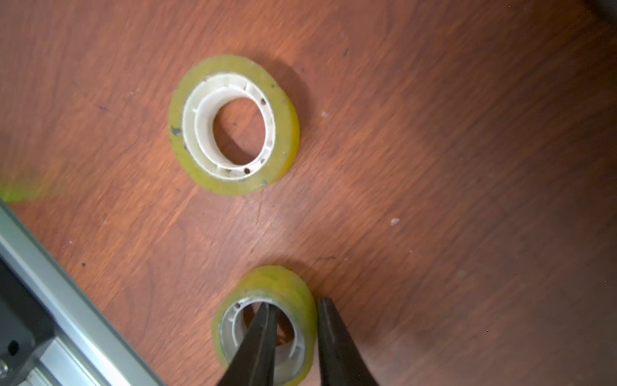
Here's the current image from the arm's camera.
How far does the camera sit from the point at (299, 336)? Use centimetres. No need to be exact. ~8 cm
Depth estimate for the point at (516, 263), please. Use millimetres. ~82 mm
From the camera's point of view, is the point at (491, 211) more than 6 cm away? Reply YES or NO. YES
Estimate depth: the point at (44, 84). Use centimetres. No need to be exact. ~11 cm
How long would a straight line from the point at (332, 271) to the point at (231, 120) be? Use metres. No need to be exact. ~0.08 m
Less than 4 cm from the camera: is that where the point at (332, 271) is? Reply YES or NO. NO
